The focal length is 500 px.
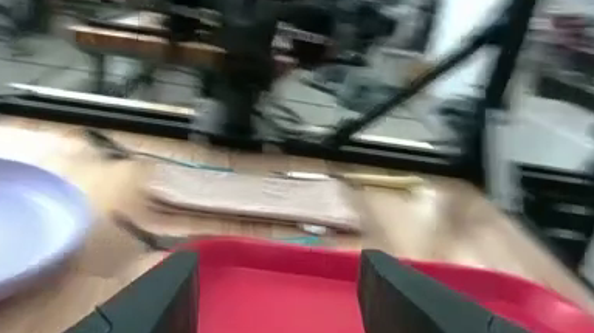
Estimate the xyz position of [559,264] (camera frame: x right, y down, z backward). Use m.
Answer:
(0.284, 0.108, -0.577)

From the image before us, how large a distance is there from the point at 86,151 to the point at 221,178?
18.6cm

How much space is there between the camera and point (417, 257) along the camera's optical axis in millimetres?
528

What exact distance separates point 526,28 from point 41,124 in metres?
0.699

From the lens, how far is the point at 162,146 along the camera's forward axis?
0.709 meters

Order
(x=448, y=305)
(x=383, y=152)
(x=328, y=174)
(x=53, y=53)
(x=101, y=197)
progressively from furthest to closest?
(x=53, y=53) > (x=383, y=152) > (x=328, y=174) > (x=101, y=197) > (x=448, y=305)

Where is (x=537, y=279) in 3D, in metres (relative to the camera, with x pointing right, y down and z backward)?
(0.243, 0.116, -0.534)

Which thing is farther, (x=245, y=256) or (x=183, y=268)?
(x=245, y=256)

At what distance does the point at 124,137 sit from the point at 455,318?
2.299 feet

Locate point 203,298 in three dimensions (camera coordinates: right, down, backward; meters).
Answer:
(-0.074, 0.105, -0.390)

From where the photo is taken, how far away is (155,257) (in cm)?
43.1

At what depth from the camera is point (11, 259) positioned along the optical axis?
1.258 ft

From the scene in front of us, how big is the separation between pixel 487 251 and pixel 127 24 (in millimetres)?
1582

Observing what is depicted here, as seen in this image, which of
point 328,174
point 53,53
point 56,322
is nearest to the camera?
point 56,322

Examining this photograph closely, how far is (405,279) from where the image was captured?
90 mm

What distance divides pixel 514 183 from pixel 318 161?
274 mm

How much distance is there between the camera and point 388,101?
2.515ft

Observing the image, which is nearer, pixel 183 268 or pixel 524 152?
pixel 183 268

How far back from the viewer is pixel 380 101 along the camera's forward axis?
0.768 metres

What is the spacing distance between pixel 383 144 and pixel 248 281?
0.455 meters

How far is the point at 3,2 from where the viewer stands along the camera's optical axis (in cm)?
450.6

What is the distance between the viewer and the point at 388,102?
76.7cm

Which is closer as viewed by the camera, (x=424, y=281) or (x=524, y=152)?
(x=424, y=281)
